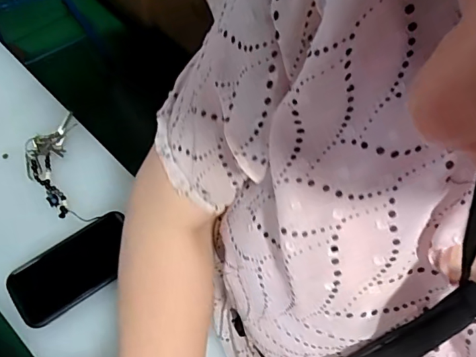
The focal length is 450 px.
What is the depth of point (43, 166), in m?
0.630
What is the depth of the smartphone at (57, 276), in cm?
57.2
